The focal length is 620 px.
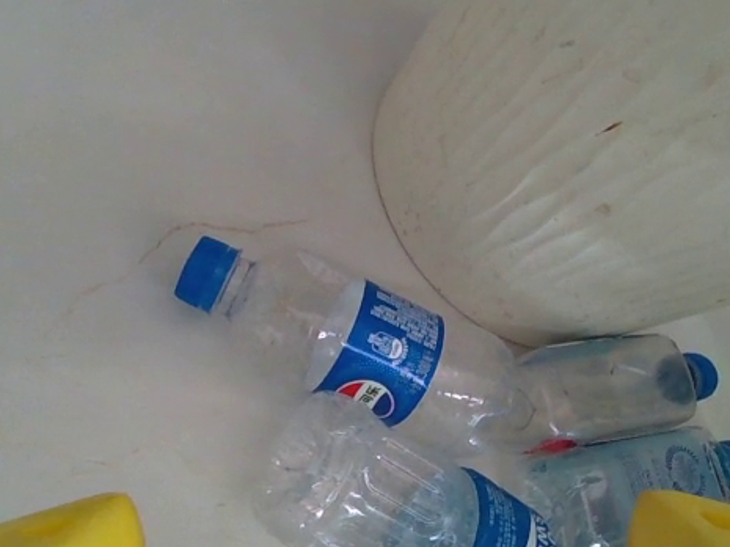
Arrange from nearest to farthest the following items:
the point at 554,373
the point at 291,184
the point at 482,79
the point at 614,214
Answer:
the point at 614,214, the point at 482,79, the point at 554,373, the point at 291,184

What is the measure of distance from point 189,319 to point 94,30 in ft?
0.521

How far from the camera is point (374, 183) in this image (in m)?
0.360

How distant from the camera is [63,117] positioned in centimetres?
29.2

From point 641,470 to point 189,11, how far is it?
343mm

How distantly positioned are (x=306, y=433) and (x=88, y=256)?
0.127m

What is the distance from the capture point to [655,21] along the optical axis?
0.199m

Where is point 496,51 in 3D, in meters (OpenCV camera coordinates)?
(0.056, -0.093, 0.262)

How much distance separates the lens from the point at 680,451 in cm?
31.8

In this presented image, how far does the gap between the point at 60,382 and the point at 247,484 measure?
88 millimetres

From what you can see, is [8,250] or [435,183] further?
[435,183]

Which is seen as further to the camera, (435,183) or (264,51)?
(264,51)

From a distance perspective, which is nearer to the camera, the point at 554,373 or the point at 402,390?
the point at 402,390

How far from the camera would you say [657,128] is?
0.214 meters

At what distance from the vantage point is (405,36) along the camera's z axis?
1.383ft

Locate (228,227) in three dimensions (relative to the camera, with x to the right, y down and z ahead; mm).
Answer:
(-68, -23, 308)

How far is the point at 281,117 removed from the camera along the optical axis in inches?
13.71

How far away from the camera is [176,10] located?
345 mm

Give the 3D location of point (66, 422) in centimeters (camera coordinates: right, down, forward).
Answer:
(-11.9, 5.9, 24.4)

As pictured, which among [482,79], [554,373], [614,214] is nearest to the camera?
[614,214]

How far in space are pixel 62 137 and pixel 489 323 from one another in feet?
0.772

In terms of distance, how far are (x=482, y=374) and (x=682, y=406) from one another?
0.140 m

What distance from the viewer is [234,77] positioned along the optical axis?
0.344 meters
